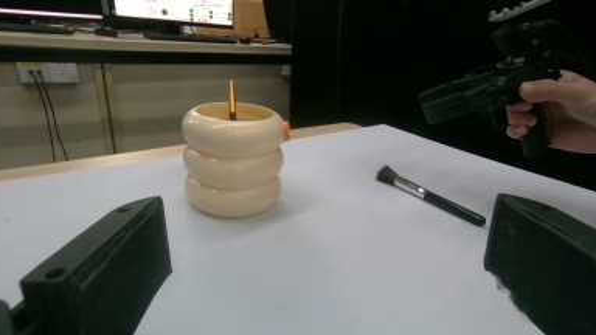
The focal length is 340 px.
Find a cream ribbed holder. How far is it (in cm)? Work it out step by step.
Position in the image: (232, 151)
Edge pixels: (183, 159), (283, 159)
Size in the image = 283 - 183 = 100 px
Actual size ≈ 9.7 cm
Distance from the camera = focal length × actual size / size in the image = 340 × 9.7 / 100 = 33.0 cm
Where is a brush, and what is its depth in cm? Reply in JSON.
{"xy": [388, 176], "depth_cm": 45.1}
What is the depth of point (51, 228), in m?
0.300
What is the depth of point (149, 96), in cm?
147.3
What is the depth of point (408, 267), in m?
0.294
